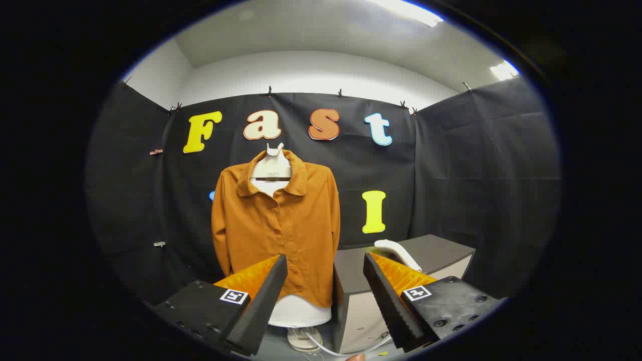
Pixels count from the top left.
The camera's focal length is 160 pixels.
**Question:** Please tell me the depth of the low grey cabinet seen at 431,253 as seen from the camera.
**Answer:** 461mm.

**Question:** Please tell me the depth of point 439,225 as seen from the camera.
**Answer:** 923mm.

**Question:** Please tell me the depth of point 297,303 as seen from the camera.
**Answer:** 440mm.

**Question:** Please tell me the depth of the rust-orange buttoned shirt seen at 276,220 as seen from the camera.
**Answer:** 482mm.

**Question:** Please tell me the depth of the white mannequin torso seen at 271,168 as seen from the camera.
**Answer:** 523mm.

**Question:** Please tell me the depth of the white garment steamer seen at 398,252 as seen from the camera.
**Answer:** 469mm.

